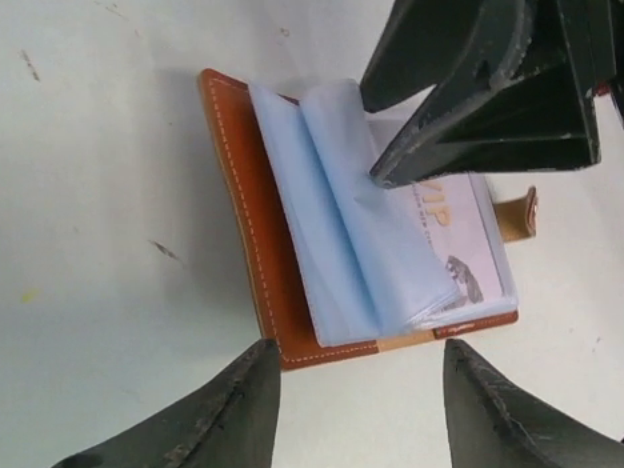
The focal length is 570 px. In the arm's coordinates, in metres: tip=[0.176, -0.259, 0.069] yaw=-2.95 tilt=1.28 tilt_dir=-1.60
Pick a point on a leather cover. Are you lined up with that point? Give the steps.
Leather cover: pixel (271, 259)
Spot straight below the gripper: (251, 385)
Error right in the image ≈ -0.010 m (measured parallel to the ground, though from here the point appears right of the landing spot)
Error up in the image ≈ 0.034 m
Image right, in the arm's axes = (cos(yaw), sin(yaw)) = (cos(-2.95), sin(-2.95)) = (-0.982, -0.190)
Image up, in the arm's axes = (-sin(yaw), cos(yaw)) = (0.190, -0.982)
Move = error right * image right + error up * image up = -0.010 * (-0.982, -0.190) + 0.034 * (0.190, -0.982) = (0.016, -0.031) m
Target = tip + move = (0.176, -0.259) + (0.016, -0.031) = (0.192, -0.290) m
Length of the move = sqrt(0.016^2 + (-0.031)^2) = 0.035 m
Lined up (within 0.02 m)? 0.035 >= 0.02, so no
